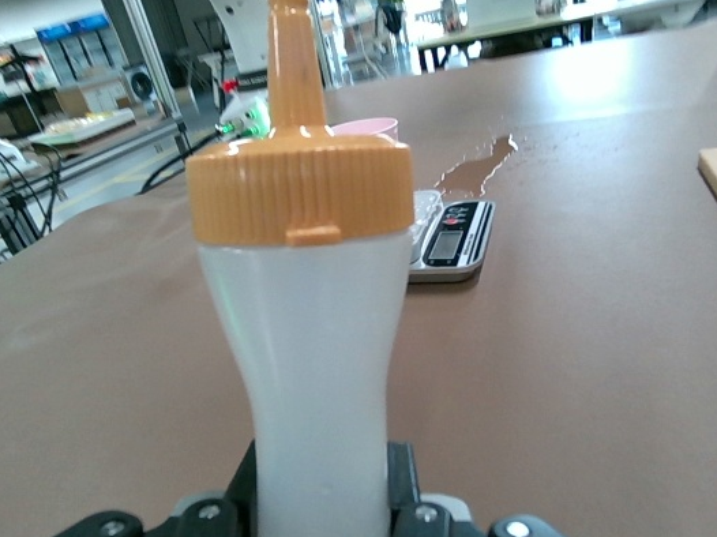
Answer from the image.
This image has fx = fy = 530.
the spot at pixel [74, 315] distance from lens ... 54 centimetres
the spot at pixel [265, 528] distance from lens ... 12 centimetres
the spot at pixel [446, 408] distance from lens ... 32 centimetres
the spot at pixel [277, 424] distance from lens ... 11 centimetres
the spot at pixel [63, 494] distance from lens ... 32 centimetres
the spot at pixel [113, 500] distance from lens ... 30 centimetres
